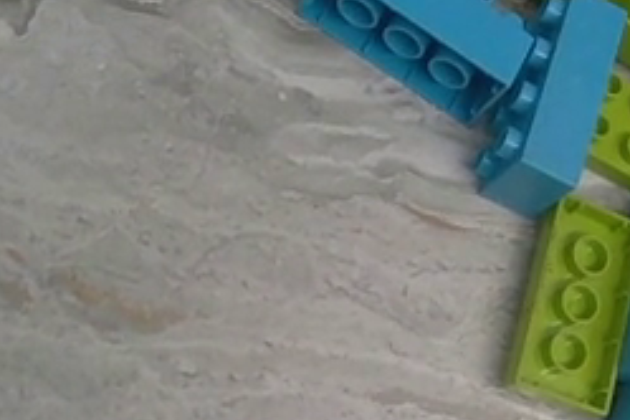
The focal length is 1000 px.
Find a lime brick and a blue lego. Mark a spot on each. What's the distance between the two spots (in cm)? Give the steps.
Lime brick: pixel (590, 246), depth ≈ 31.3 cm
Blue lego: pixel (530, 170), depth ≈ 28.8 cm
Gap across the image ≈ 2.9 cm
Depth gap = 31.3 − 28.8 = 2.5 cm
Distance = √(gap across the image² + depth gap²) = √(2.9² + 2.5²) = 3.8 cm
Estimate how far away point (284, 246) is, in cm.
28.6
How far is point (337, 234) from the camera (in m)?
0.292
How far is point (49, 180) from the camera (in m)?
0.265
